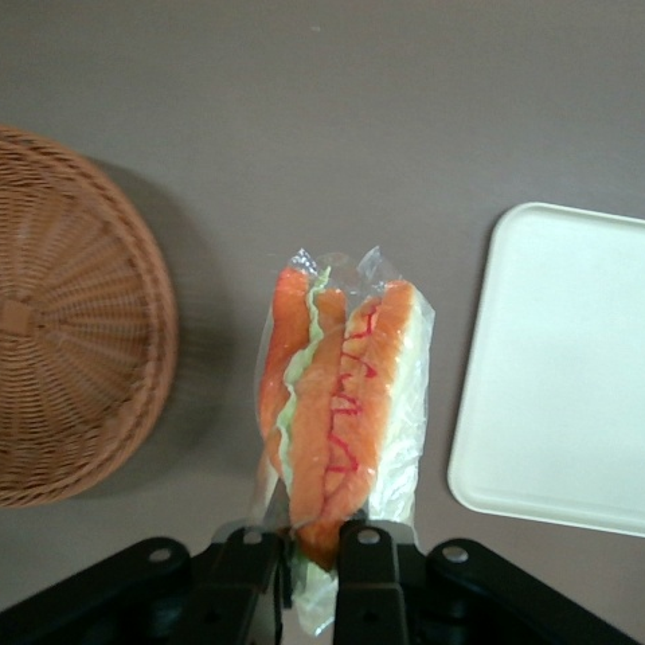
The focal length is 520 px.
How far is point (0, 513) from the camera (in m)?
0.470
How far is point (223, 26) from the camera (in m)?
0.416
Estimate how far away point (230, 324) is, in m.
0.445
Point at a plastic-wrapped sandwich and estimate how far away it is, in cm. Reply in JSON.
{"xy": [336, 410], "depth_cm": 13.2}
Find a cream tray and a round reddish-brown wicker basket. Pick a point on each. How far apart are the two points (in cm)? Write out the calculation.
Cream tray: pixel (644, 370), depth ~ 44.2 cm
Round reddish-brown wicker basket: pixel (34, 309), depth ~ 42.8 cm
Gap in the image plane ~ 51.4 cm
Depth gap = 44.2 - 42.8 = 1.4 cm
Straight-line distance = sqrt(gap in the image plane**2 + depth gap**2) = sqrt(51.4**2 + 1.4**2) = 51.4 cm
